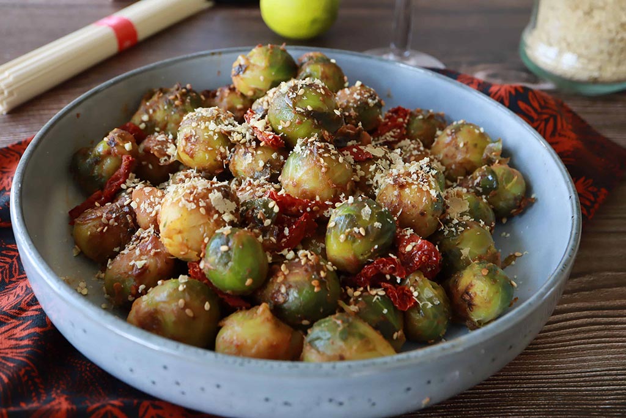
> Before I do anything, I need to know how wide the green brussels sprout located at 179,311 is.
36 mm.
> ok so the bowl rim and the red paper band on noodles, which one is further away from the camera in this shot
The red paper band on noodles.
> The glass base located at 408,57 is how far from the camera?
647 mm.
